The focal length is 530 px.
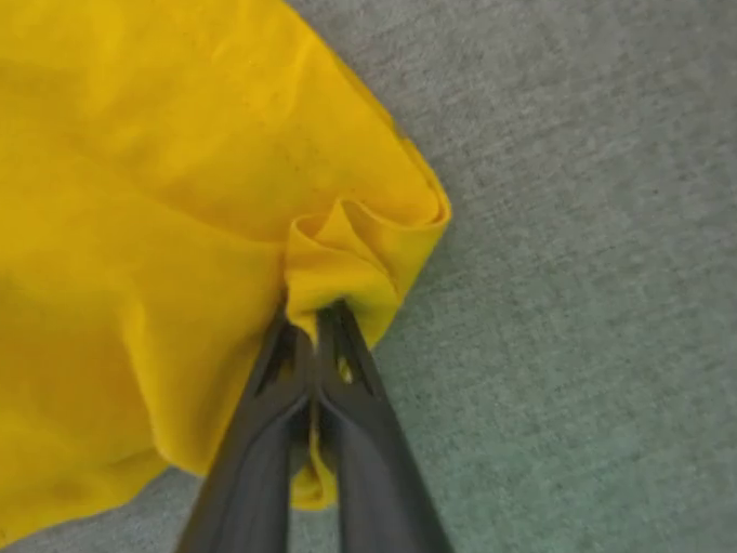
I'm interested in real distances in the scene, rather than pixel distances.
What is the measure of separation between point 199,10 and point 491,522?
0.343 feet

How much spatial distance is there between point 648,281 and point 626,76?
35 millimetres

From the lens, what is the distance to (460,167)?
9.5 centimetres

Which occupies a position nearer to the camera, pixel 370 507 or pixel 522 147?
pixel 370 507

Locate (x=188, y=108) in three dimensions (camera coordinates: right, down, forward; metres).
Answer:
(-0.032, -0.030, 0.091)

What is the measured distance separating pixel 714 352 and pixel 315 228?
2.76 inches

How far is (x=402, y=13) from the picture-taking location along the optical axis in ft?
0.309

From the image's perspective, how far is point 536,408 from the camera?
9.6 cm

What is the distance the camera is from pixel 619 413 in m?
0.096

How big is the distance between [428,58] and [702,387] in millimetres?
73

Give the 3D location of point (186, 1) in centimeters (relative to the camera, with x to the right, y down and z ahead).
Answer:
(-3.3, -5.0, 9.1)

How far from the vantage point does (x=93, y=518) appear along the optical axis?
105 millimetres

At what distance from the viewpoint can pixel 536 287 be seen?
95mm

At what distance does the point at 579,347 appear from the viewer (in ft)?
0.312

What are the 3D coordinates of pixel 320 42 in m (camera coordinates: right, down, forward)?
(-0.008, -0.041, 0.091)

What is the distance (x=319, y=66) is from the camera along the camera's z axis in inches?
3.52

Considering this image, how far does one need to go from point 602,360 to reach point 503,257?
24mm

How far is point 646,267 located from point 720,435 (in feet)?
0.100

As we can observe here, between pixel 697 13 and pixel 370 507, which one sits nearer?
pixel 370 507

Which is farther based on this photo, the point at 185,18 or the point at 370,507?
the point at 185,18

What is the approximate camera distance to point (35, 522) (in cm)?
10.2
